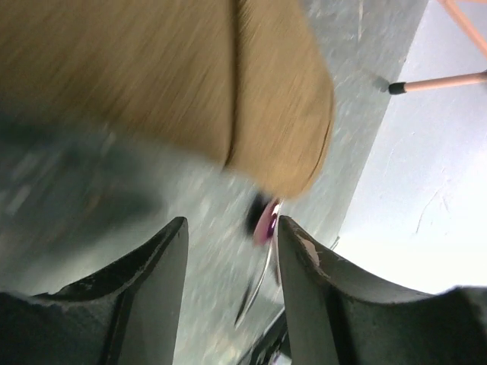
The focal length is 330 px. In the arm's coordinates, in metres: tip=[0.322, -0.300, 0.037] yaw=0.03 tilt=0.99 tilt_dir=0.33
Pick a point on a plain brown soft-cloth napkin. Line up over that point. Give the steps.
Plain brown soft-cloth napkin: at (54, 45)
Going straight down, the gripper lands at: (187, 203)
Gap right in the picture ≈ -0.045 m
Gap up in the picture ≈ 0.084 m
Picture right, in the arm's axes = (cos(yaw), sin(yaw)) = (cos(0.03), sin(0.03)) = (1.000, 0.030)
Picture up, in the arm's axes = (-sin(yaw), cos(yaw)) = (-0.030, 1.000)
Move = gap right × picture right + gap up × picture up = -0.045 × (1.000, 0.030) + 0.084 × (-0.030, 1.000) = (-0.048, 0.083) m
Target = tip + move = (0.322, -0.300) + (-0.048, 0.083) = (0.274, -0.217) m
Distance to move = √((-0.048)² + 0.083²) = 0.096 m
Lined up already (within 0.02 m)? 0.096 ≥ 0.02, so no
